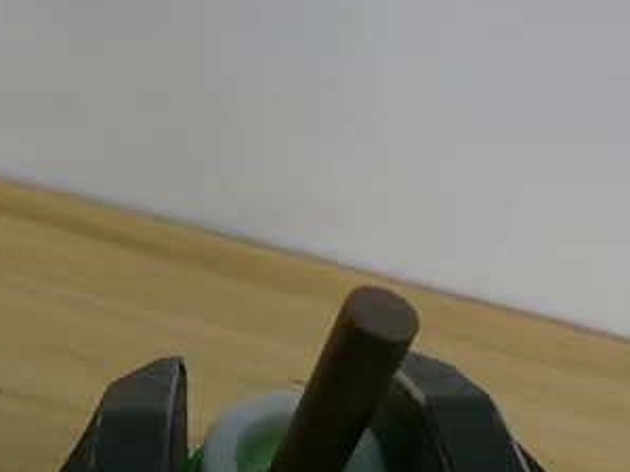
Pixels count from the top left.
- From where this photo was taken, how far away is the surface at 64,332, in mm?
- Approx. 192 mm
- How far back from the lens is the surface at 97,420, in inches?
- Approx. 3.0 in
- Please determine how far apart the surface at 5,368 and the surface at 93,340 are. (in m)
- Approx. 0.023 m
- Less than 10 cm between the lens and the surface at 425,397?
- Yes
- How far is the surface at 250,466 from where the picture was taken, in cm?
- Approx. 8.8 cm
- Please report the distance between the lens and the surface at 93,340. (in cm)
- Approx. 19.3 cm
